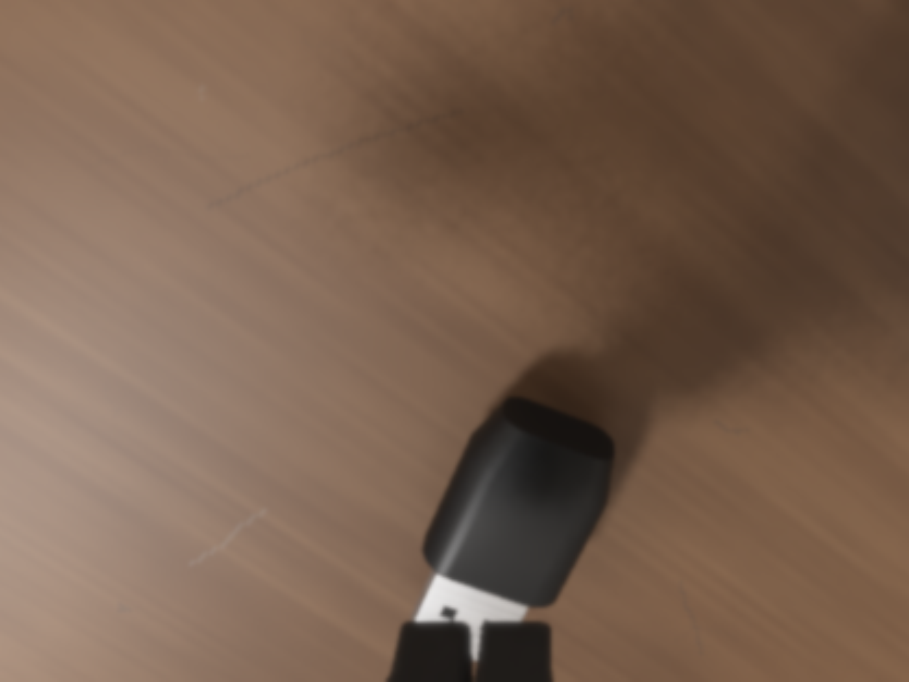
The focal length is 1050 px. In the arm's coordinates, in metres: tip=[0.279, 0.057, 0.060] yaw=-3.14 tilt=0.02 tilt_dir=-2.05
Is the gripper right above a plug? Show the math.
Plug: at (515, 515)
Where the gripper would land: (488, 550)
Offset right in the picture: about 0.003 m
Offset up in the picture: about 0.005 m
Picture right, in the arm's axes = (cos(yaw), sin(yaw)) = (cos(-3.14), sin(-3.14)) = (-1.000, -0.002)
Picture up, in the arm's axes = (-sin(yaw), cos(yaw)) = (0.002, -1.000)
Move = offset right * picture right + offset up * picture up = 0.003 * (-1.000, -0.002) + 0.005 * (0.002, -1.000) = (-0.003, -0.005) m
New position = tip + move = (0.279, 0.057) + (-0.003, -0.005) = (0.276, 0.052) m
Distance to move = sqrt((-0.003)^2 + (-0.005)^2) = 0.006 m
Lined up (within 0.02 m)? 0.006 < 0.02, so yes
